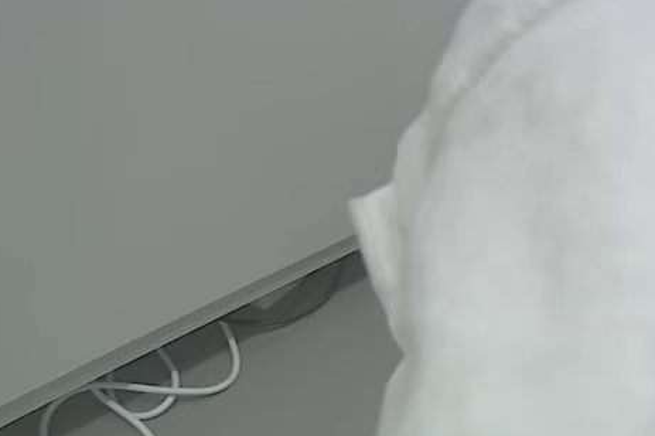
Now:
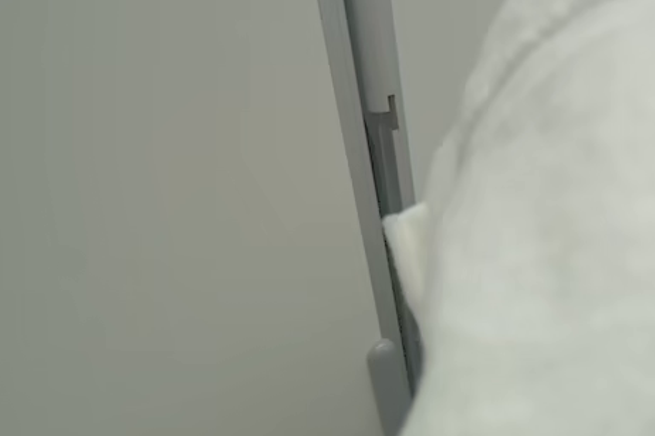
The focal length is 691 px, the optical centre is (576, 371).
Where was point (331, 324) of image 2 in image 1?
[428, 0]
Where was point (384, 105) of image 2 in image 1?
out of view
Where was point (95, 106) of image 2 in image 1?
out of view
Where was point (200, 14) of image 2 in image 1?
out of view
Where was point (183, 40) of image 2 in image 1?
out of view
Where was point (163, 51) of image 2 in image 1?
out of view
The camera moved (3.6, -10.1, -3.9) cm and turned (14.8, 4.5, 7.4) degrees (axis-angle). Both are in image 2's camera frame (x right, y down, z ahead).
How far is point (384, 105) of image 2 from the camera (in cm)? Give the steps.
In image 1: out of view, so can't triangulate
Estimated depth ≈ 68.5 cm
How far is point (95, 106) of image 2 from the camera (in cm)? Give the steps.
In image 1: out of view, so can't triangulate
Estimated depth ≈ 49.7 cm
